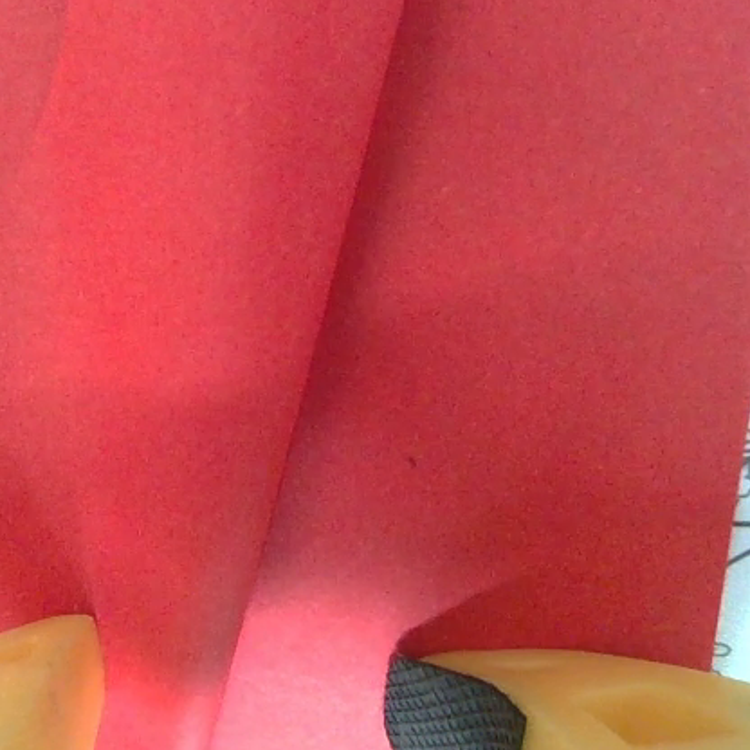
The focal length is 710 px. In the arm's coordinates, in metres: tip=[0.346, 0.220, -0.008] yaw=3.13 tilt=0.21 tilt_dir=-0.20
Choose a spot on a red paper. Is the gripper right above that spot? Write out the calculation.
Red paper: pixel (496, 460)
Going straight down, the gripper lands at: (281, 642)
Offset right in the image ~ 0.023 m
Offset up in the image ~ 0.037 m
Image right, in the arm's axes = (cos(yaw), sin(yaw)) = (cos(3.13), sin(3.13)) = (-1.000, 0.012)
Image up, in the arm's axes = (-sin(yaw), cos(yaw)) = (-0.012, -1.000)
Move = offset right * image right + offset up * image up = 0.023 * (-1.000, 0.012) + 0.037 * (-0.012, -1.000) = (-0.023, -0.037) m
Goal = tip + move = (0.346, 0.220) + (-0.023, -0.037) = (0.323, 0.183) m
Distance to move = sqrt((-0.023)**2 + (-0.037)**2) = 0.044 m
Lined up (within 0.02 m)? 0.044 >= 0.02, so no
